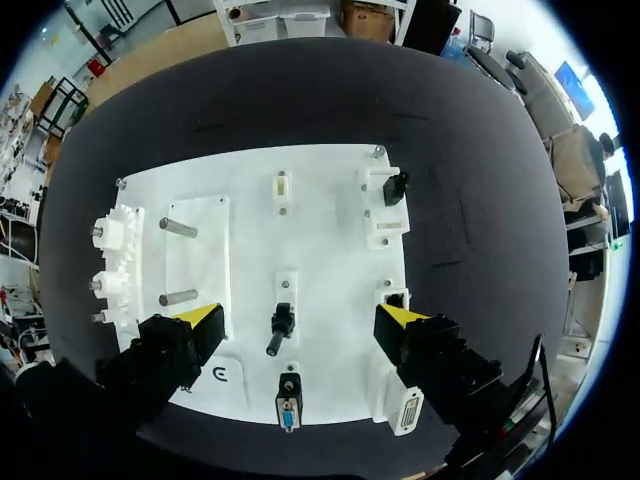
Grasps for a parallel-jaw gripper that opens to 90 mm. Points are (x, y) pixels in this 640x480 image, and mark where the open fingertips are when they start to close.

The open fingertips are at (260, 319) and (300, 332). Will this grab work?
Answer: Yes

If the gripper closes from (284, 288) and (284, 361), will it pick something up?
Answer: Yes

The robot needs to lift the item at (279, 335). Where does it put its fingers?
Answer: [[256, 324], [309, 318]]

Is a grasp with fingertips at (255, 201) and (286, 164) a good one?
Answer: No

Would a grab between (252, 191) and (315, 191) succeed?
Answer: Yes

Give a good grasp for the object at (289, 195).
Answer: [[261, 189], [305, 189]]

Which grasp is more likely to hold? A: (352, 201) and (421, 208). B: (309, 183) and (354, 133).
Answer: A

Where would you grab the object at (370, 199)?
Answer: [[361, 222], [399, 166]]

